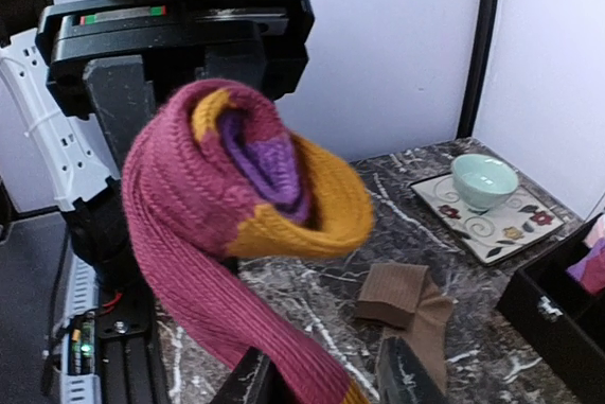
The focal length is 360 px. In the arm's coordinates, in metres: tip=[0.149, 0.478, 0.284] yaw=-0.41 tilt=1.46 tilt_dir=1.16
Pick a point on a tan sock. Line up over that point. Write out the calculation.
Tan sock: pixel (408, 301)
Spot straight below the gripper: (330, 353)
Error right in the picture ≈ 0.105 m
Error up in the picture ≈ 0.215 m
Picture right, in the arm's axes = (cos(yaw), sin(yaw)) = (cos(-0.41), sin(-0.41)) = (0.917, -0.399)
Picture up, in the arm's axes = (-sin(yaw), cos(yaw)) = (0.399, 0.917)
Move = error right × picture right + error up × picture up = 0.105 × (0.917, -0.399) + 0.215 × (0.399, 0.917) = (0.182, 0.155) m
Target = tip + move = (0.149, 0.478) + (0.182, 0.155) = (0.331, 0.633) m
Distance to move = √(0.182² + 0.155²) = 0.239 m
Already lined up (within 0.02 m)? 0.239 ≥ 0.02, so no
